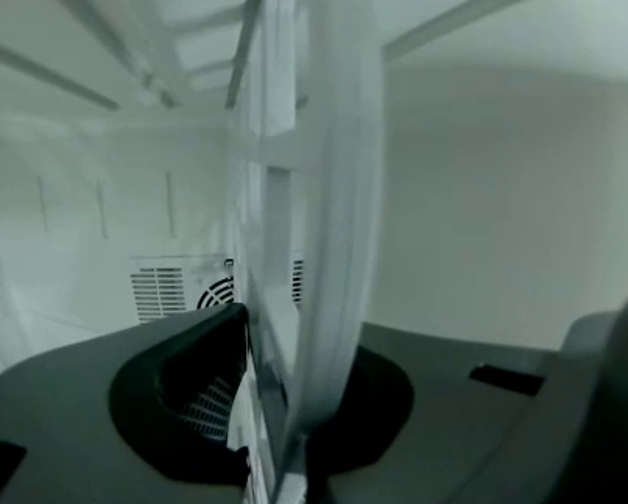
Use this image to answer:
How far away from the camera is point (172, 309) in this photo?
18.9 cm

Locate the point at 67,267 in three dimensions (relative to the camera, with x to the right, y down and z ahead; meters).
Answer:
(-0.216, 0.029, 0.144)

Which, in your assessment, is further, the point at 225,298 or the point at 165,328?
the point at 225,298

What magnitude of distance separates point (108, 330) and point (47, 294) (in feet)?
0.240

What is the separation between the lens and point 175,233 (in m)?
0.169

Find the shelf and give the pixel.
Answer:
(324, 125)

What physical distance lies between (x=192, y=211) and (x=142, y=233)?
1.95 inches

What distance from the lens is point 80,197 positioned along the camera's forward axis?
130 mm

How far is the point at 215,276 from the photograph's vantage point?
0.632ft

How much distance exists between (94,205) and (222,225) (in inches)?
4.42

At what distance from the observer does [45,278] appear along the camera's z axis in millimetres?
138

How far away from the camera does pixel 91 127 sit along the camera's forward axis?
0.102 meters

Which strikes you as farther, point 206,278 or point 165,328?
point 206,278

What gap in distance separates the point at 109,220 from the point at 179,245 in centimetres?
6.5

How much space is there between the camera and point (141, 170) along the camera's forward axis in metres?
0.128

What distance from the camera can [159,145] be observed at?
0.125 m

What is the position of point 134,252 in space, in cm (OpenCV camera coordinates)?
(-14.7, 0.7, 16.2)
